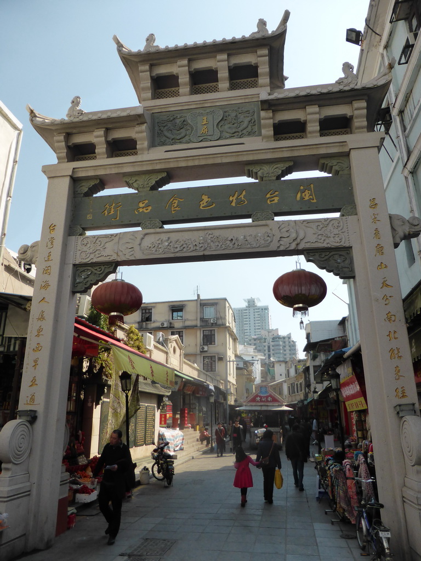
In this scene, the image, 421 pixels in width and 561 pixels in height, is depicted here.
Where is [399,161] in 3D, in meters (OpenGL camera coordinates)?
(4.63, 2.92, -9.60)

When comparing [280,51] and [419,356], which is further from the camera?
[280,51]

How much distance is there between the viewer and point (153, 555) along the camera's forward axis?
5180mm

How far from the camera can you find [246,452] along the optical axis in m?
20.2

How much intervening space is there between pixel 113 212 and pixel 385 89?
17.1ft

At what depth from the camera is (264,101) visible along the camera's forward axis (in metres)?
6.95

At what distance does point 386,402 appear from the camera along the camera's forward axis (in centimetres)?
532

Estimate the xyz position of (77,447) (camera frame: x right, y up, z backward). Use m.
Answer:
(-3.32, -4.16, -9.79)

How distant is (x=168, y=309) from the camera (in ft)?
136

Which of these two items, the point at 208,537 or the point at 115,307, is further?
the point at 115,307

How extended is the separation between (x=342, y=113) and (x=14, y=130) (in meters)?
11.4

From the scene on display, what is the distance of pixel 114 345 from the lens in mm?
8656

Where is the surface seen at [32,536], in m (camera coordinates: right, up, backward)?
(-2.49, -3.58, -5.49)

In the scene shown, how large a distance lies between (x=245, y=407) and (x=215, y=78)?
60.2 feet

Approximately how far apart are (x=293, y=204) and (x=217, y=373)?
1399 inches

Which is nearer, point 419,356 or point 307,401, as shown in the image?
point 419,356

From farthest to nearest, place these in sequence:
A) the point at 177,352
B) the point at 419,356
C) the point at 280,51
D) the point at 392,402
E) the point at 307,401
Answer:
the point at 307,401
the point at 177,352
the point at 280,51
the point at 419,356
the point at 392,402

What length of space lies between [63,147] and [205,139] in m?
2.76

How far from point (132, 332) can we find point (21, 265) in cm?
469

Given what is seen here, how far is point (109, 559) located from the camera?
510cm

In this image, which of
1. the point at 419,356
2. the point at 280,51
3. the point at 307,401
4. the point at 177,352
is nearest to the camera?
the point at 419,356

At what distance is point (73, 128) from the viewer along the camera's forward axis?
7.52 m

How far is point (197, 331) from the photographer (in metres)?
40.6
